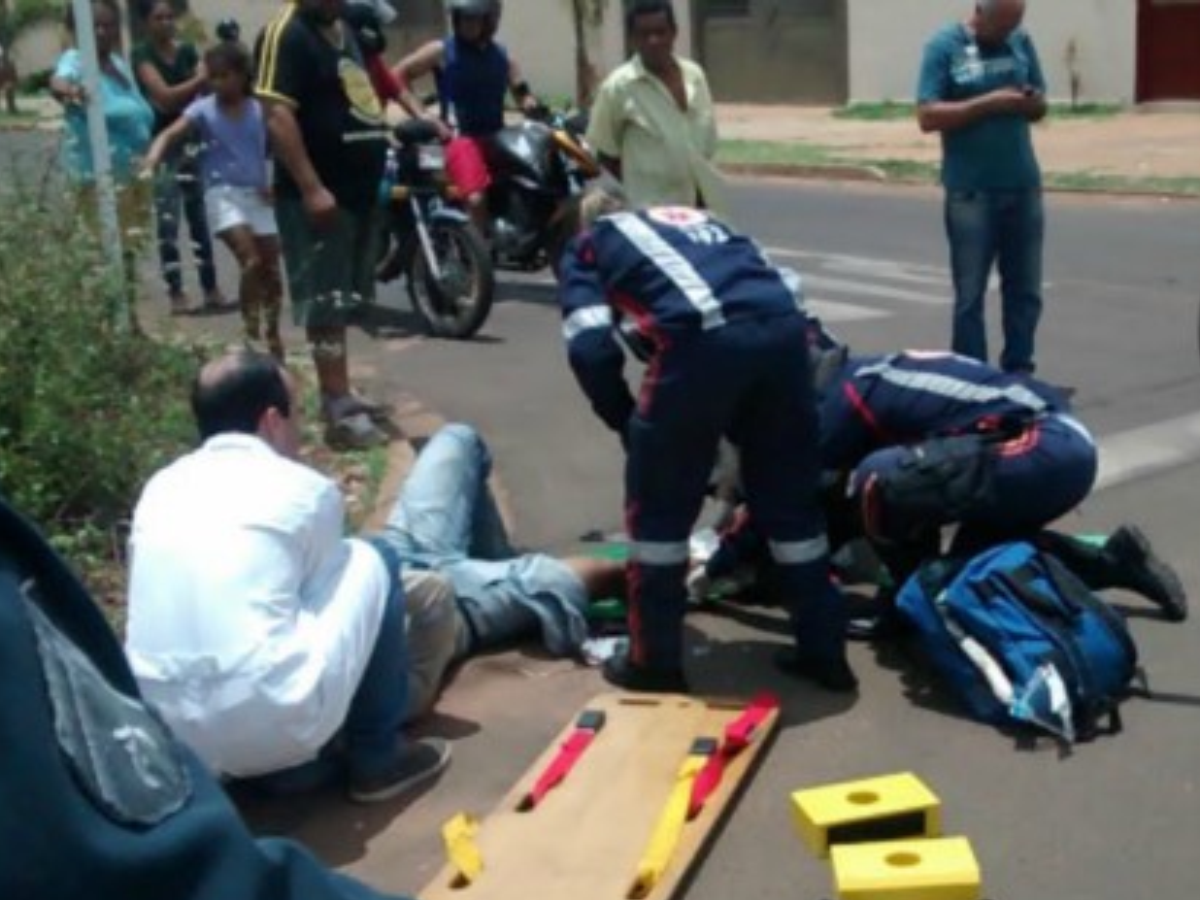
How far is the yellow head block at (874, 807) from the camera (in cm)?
403.9
